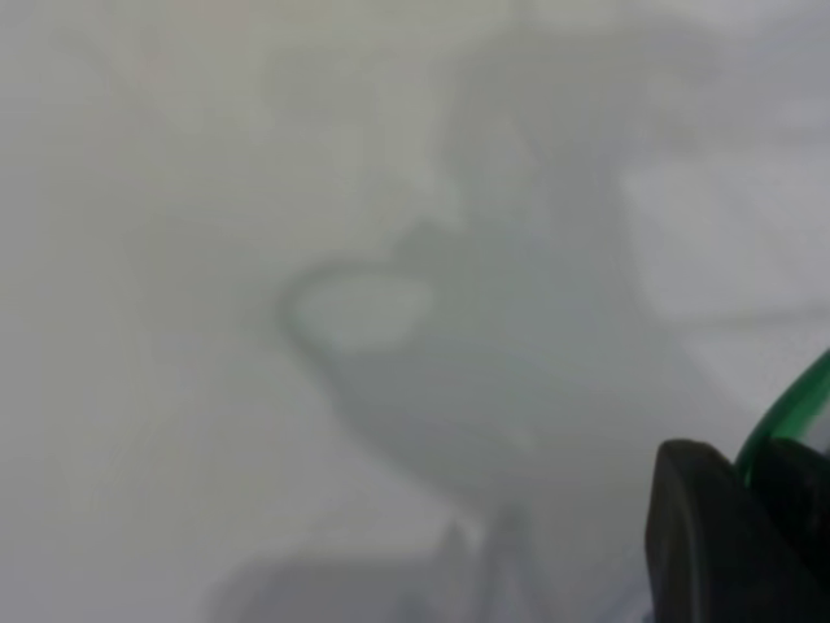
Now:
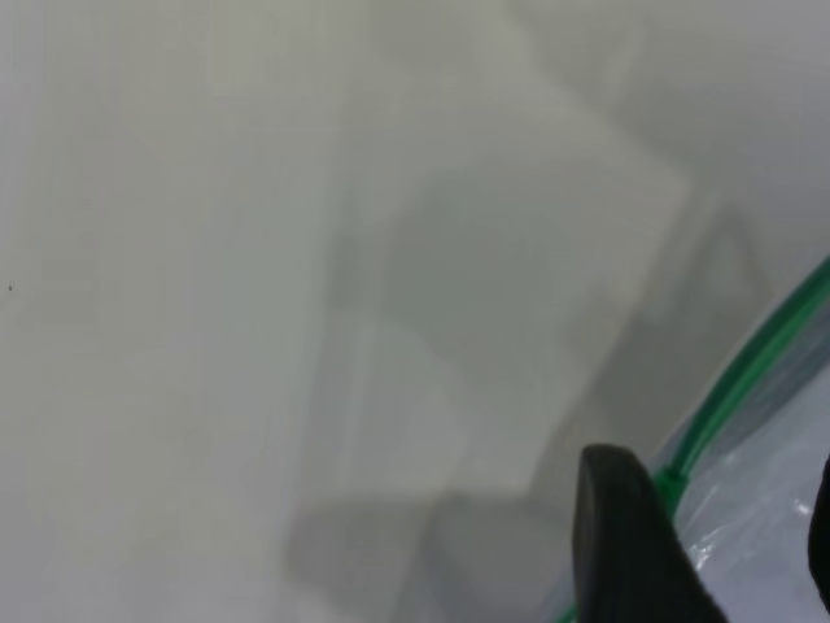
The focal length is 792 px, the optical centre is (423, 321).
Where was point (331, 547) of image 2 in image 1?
out of view
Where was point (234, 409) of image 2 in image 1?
out of view
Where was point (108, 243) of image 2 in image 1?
out of view
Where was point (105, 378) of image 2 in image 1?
out of view
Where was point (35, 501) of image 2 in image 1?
out of view
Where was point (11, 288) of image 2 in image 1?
out of view
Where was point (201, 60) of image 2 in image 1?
out of view
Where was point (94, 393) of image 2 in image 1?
out of view
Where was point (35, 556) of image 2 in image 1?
out of view
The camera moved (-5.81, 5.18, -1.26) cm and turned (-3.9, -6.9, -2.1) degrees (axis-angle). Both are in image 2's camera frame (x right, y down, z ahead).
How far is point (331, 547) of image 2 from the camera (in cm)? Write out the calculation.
In image 1: out of view, so can't triangulate
Depth ≈ 25.3 cm
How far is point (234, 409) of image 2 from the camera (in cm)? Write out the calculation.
In image 1: out of view, so can't triangulate
Depth ≈ 26.4 cm
